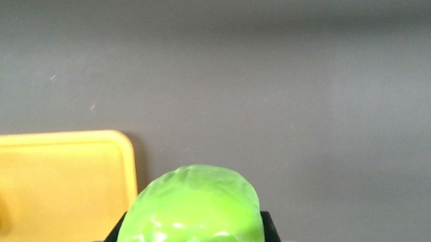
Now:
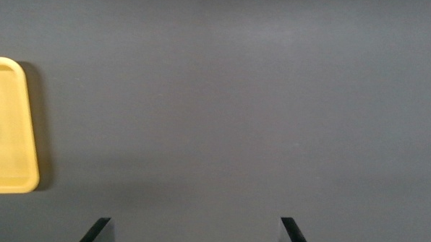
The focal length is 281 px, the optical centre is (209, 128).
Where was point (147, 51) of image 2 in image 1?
[274, 114]
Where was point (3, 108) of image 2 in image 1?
[104, 185]
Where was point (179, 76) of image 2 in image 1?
[311, 142]
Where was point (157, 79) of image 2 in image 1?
[285, 146]
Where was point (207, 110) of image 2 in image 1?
[343, 179]
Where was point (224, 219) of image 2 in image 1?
out of view
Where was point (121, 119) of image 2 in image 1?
hidden
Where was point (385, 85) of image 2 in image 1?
out of view
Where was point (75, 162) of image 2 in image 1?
out of view
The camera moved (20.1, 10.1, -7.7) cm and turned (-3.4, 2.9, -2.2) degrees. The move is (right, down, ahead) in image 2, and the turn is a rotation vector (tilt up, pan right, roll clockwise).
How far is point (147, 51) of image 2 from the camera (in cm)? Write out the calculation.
In image 1: (274, 114)
Lens distortion: small
With the camera's turn undone = (274, 114) rotated by (3.4, -2.9, 2.2) degrees = (260, 100)
Disparity in x = 260 - 147 = 113 px
Pixels from centre = 260 - 209 = 51 px
Depth = (focal length * move right - pixels from centre * move ahead) / disparity = (281 * 20.1 - 51 * (-7.7)) / 113 = (5648.1 - (-392.7)) / 113 = 6040.8 / 113 = 53.5 cm
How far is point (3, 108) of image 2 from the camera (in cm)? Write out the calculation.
In image 1: (104, 185)
Lens distortion: small
With the camera's turn undone = (104, 185) rotated by (3.4, -2.9, 2.2) degrees = (87, 164)
Disparity in x = 87 - 3 = 84 px
Pixels from centre = 87 - 209 = -122 px
Depth = (focal length * move right - pixels from centre * move ahead) / disparity = (281 * 20.1 - (-122) * (-7.7)) / 84 = (5648.1 - 939.4) / 84 = 4708.7 / 84 = 56.1 cm
